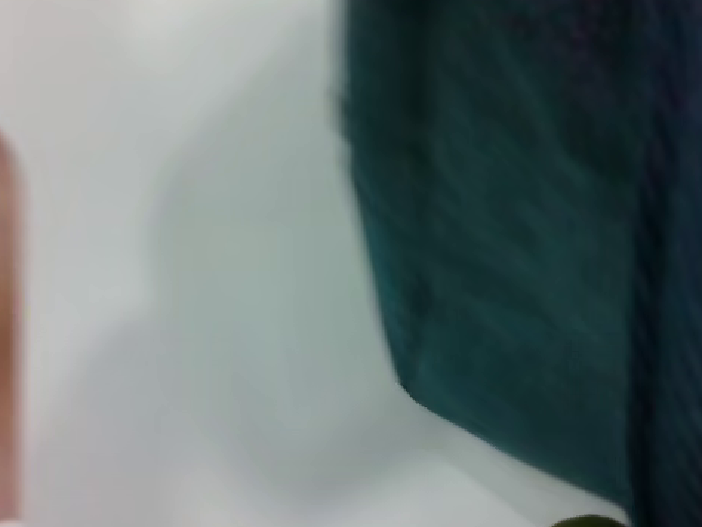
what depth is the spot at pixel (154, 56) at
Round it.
approx. 13 in
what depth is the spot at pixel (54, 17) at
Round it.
approx. 13 in
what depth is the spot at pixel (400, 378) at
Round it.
approx. 10 in
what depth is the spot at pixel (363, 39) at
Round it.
approx. 12 in
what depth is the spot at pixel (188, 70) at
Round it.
approx. 12 in
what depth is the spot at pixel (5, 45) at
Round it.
approx. 13 in
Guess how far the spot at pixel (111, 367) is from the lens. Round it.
approx. 11 in
